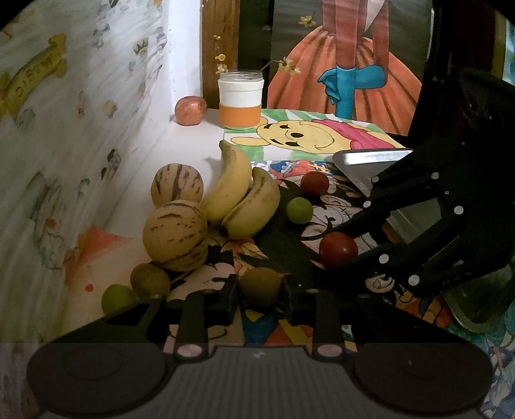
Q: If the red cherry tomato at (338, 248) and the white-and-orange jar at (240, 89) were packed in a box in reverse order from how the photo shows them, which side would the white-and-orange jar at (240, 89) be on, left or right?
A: Right.
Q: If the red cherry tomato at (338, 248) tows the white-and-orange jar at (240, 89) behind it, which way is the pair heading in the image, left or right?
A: Right.
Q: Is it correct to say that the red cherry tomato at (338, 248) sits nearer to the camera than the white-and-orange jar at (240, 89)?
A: Yes.
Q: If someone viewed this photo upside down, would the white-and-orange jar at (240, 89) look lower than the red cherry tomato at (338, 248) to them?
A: Yes.
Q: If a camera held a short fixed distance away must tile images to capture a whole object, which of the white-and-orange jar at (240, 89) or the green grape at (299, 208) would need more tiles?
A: The white-and-orange jar.
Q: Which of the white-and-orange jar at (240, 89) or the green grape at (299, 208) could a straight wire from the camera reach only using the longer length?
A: The white-and-orange jar.
